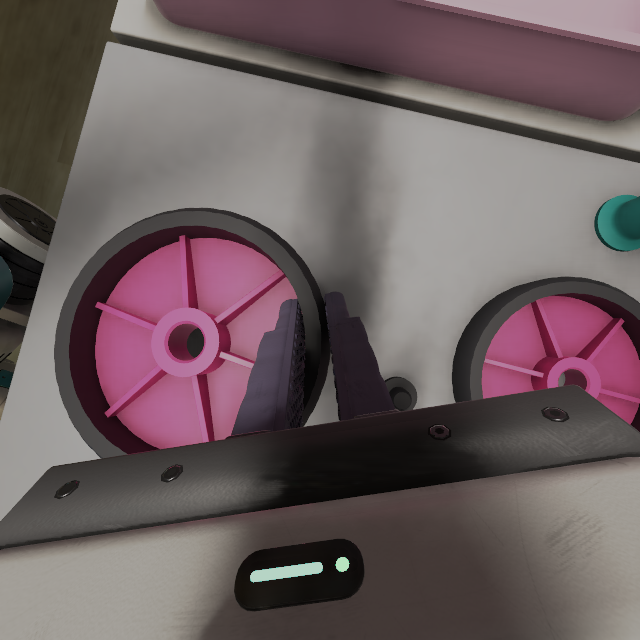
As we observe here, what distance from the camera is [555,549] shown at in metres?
0.045

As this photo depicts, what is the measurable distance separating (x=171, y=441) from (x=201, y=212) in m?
0.149

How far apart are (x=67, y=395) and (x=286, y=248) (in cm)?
16.0

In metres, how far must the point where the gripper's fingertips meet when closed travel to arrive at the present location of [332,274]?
0.104

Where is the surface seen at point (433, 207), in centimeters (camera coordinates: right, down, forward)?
(10.4, -10.3, 30.2)

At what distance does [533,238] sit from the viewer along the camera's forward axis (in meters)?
0.297

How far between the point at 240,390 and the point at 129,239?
0.119 m

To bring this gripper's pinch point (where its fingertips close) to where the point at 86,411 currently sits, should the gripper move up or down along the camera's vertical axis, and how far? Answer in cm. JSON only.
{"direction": "down", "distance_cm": 6.0}

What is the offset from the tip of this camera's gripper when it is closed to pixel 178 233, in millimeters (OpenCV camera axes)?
(-90, -53, 8)

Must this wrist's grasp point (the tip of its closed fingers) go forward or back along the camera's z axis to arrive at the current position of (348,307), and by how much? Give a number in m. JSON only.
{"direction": "forward", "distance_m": 0.094}

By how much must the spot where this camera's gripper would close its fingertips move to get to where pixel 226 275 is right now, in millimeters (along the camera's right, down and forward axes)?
(-60, -26, 16)

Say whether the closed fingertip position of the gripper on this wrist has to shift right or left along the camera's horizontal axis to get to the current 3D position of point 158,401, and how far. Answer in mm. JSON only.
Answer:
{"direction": "left", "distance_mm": 104}

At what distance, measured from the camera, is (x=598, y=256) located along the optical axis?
0.294 m

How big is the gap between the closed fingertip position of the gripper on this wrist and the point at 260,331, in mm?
40

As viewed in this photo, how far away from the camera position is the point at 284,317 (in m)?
0.176

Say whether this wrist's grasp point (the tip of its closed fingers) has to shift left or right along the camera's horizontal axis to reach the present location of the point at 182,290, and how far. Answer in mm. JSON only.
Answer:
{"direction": "left", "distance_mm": 85}

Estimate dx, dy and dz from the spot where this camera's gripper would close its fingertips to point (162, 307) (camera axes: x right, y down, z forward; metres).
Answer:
(-0.104, -0.004, 0.016)

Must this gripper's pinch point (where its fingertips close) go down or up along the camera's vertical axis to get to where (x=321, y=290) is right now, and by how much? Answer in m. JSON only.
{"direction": "up", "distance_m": 0.023}

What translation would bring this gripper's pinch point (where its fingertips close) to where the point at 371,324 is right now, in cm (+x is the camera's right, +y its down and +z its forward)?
(5.1, 0.8, 9.3)

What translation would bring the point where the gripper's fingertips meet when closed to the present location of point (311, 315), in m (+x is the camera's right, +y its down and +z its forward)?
(-0.002, 0.002, -0.012)
